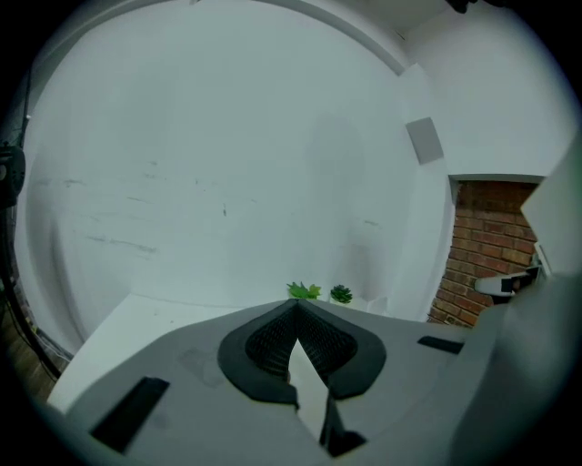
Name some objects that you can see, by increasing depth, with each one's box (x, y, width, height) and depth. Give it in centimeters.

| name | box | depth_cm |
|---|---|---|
| green leafy plant | [287, 282, 34, 17] | 34.1 |
| green leafy plant | [331, 285, 22, 19] | 38.1 |

